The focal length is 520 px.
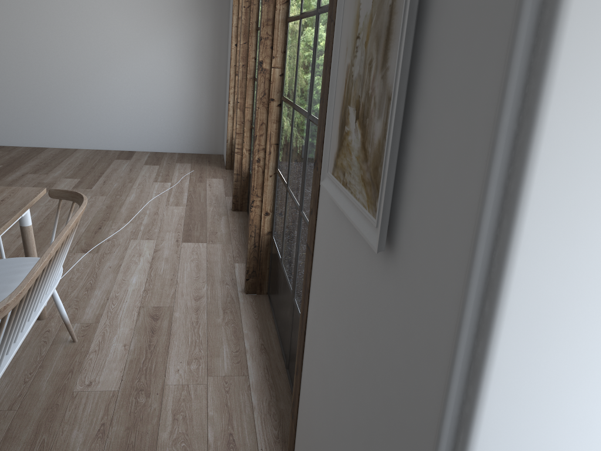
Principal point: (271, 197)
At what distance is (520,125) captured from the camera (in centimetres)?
52

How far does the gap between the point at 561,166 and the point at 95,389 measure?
2328 millimetres

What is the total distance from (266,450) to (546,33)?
199 cm

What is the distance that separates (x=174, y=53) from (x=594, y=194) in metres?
7.14

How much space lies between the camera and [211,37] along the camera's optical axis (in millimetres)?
7182

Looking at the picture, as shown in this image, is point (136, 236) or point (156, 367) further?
point (136, 236)

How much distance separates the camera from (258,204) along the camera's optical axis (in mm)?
3226

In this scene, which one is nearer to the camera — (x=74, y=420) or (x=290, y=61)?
(x=74, y=420)

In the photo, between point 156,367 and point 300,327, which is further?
point 156,367

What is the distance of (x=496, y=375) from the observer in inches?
22.9

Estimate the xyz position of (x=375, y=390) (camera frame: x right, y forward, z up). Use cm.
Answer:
(18, 90, -33)

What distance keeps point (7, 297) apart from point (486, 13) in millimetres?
1431

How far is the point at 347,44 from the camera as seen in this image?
41.9 inches

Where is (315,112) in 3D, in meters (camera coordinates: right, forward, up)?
(0.18, 2.13, 0.35)

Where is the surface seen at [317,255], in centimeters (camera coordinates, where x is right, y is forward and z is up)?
(12, 136, -15)

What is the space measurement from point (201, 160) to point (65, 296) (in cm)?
418

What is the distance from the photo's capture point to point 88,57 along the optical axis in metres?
7.06

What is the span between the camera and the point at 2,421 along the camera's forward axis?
6.99 ft

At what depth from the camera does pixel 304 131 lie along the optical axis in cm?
235

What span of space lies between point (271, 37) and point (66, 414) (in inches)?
85.0

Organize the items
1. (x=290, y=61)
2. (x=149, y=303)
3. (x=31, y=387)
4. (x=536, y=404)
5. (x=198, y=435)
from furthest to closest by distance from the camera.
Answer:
(x=149, y=303) > (x=290, y=61) > (x=31, y=387) > (x=198, y=435) > (x=536, y=404)

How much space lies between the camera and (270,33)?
9.67ft

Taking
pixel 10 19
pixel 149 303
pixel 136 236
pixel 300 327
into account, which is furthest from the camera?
pixel 10 19
